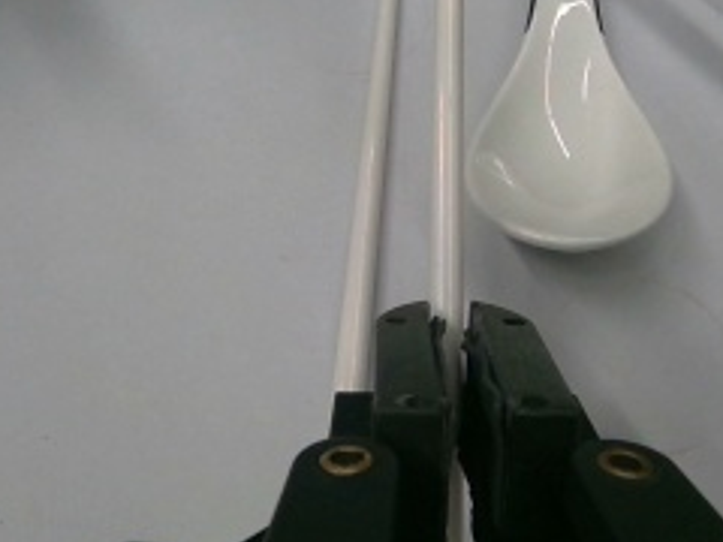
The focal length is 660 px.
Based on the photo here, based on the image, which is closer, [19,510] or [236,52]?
[19,510]

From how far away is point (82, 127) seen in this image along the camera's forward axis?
0.617 feet

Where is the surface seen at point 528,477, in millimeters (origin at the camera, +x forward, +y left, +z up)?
(71, -19, -23)

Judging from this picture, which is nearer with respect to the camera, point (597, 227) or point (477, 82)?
point (597, 227)

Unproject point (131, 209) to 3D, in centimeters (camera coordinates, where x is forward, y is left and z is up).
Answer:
(17.2, 5.9, 1.6)

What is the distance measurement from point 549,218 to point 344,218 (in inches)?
1.93

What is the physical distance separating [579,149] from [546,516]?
10.1cm

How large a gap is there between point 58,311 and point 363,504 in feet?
0.413

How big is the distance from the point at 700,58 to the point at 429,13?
0.238 feet

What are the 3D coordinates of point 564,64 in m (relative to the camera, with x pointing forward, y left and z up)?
(0.161, -0.050, 0.050)

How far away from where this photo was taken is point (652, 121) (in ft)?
0.522

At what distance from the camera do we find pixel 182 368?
149mm

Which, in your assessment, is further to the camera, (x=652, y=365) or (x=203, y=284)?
(x=203, y=284)

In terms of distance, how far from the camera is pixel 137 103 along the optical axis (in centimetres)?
18.9

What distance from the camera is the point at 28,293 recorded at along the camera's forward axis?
6.50 inches

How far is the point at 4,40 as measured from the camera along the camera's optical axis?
210mm

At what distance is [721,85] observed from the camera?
6.33 inches

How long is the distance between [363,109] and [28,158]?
0.309 feet

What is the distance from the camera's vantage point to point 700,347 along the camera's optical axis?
0.132 meters

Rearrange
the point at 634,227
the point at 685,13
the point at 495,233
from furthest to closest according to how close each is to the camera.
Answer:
the point at 685,13, the point at 495,233, the point at 634,227

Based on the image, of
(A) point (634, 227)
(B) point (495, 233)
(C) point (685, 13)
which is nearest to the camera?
(A) point (634, 227)

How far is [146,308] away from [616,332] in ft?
0.353

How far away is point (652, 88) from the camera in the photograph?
16.4 cm
